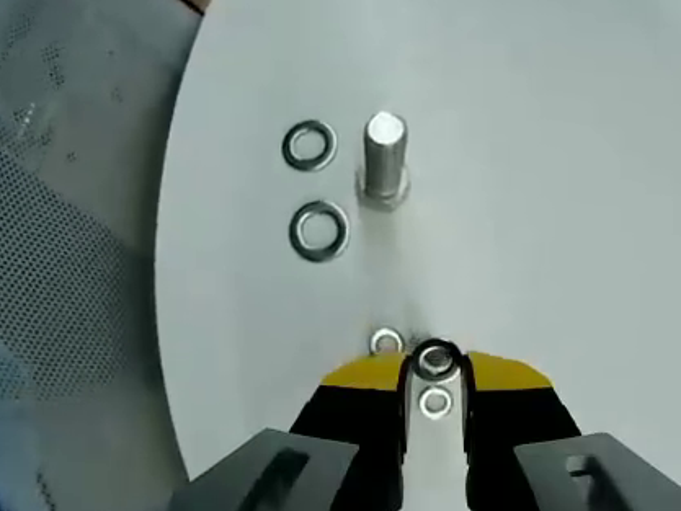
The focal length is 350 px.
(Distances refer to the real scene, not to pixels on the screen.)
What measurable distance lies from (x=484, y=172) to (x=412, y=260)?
75 mm

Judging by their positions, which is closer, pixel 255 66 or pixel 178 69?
pixel 255 66

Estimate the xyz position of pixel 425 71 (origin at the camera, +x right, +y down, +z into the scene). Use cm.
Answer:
(5.8, -13.4, 22.1)

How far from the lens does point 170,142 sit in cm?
23.1

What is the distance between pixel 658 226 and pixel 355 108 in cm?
24.7

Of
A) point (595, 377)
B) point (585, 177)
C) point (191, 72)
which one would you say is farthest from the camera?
point (191, 72)

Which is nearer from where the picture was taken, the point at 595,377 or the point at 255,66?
the point at 595,377

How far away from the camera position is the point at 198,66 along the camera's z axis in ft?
0.80

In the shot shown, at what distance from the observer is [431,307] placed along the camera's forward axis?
0.19 metres

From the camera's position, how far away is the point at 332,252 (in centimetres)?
20.1

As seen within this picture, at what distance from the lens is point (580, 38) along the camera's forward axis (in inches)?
8.54

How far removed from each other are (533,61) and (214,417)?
35.0 cm

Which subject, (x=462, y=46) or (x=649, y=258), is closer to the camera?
(x=649, y=258)

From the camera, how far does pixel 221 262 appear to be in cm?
20.8

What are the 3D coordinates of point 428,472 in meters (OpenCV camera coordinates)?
(0.042, 0.130, 0.171)

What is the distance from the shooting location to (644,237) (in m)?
0.18

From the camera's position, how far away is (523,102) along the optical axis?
8.20 inches

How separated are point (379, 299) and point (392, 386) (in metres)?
0.10

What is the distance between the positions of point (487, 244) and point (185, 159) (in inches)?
8.39

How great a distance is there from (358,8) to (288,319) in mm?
250

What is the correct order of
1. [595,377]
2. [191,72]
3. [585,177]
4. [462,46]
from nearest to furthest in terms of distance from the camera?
[595,377], [585,177], [462,46], [191,72]

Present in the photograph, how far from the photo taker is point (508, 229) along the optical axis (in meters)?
0.19

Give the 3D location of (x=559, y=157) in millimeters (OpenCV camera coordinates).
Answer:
(150, -66, 197)
